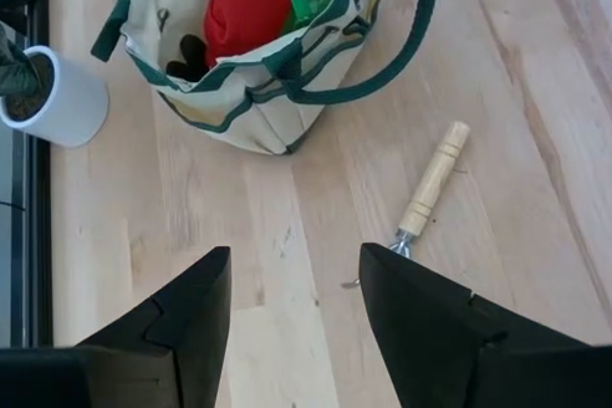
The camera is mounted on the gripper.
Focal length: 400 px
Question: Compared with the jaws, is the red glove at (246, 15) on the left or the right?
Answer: Left.

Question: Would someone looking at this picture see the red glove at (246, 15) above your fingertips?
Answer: Yes.

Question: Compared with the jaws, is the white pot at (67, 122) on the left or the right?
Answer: Left.

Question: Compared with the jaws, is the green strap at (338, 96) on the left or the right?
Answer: Right.

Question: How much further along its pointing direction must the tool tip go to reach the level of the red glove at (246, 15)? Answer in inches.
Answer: 8.7 in.

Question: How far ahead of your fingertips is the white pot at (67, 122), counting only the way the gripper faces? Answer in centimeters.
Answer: 34.0 cm.

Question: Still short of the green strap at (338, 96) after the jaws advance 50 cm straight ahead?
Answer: No.

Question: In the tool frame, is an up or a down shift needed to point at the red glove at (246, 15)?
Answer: Up.

